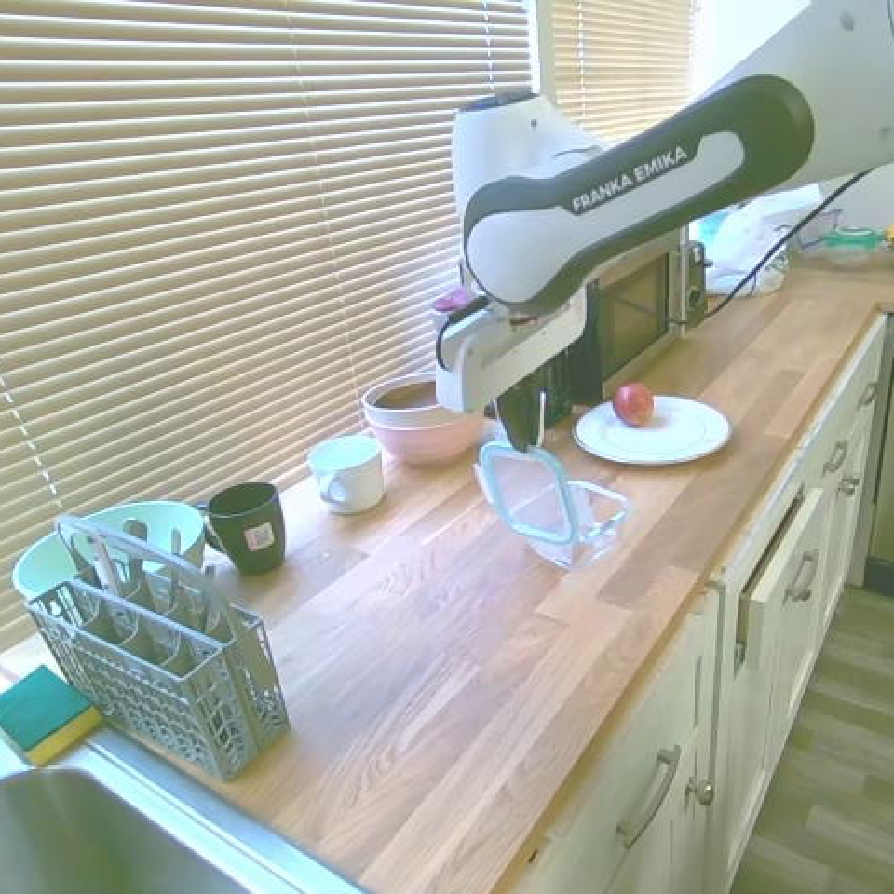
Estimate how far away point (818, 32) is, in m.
0.397
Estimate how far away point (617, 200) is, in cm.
45.7
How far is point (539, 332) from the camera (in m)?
0.719
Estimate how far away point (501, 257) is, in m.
0.505
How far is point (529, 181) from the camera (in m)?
0.502
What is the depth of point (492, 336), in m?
0.660
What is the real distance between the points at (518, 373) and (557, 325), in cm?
7.0
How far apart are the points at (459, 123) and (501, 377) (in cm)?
22.2
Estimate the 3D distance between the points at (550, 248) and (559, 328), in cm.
25.6
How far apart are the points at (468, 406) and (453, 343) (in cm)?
6.1
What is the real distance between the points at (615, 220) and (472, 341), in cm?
21.4
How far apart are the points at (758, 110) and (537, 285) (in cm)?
18.0
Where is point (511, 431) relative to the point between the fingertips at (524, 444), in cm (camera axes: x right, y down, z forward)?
-1.3, -1.4, -1.7
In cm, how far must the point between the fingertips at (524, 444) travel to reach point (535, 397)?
6.0
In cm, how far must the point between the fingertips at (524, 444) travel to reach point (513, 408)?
6.1
